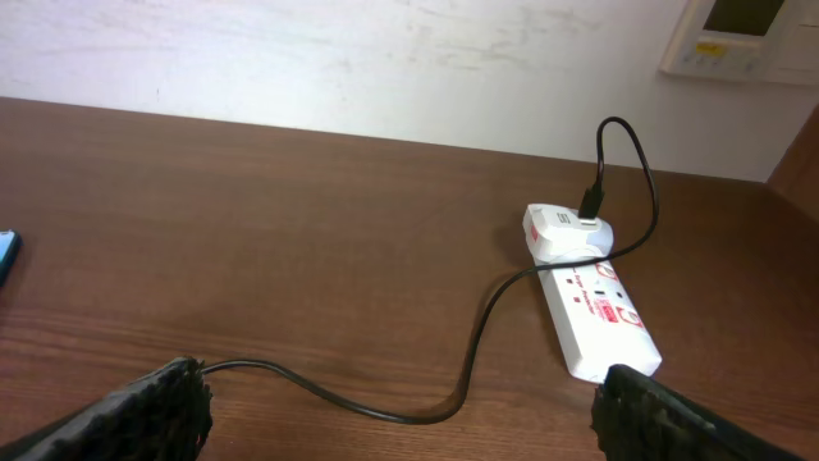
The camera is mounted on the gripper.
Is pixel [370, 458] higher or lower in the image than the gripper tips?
lower

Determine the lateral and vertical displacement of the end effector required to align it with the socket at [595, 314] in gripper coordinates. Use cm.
right by 14.4; down by 12.0

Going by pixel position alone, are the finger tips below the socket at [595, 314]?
yes

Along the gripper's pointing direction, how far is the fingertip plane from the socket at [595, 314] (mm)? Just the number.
191

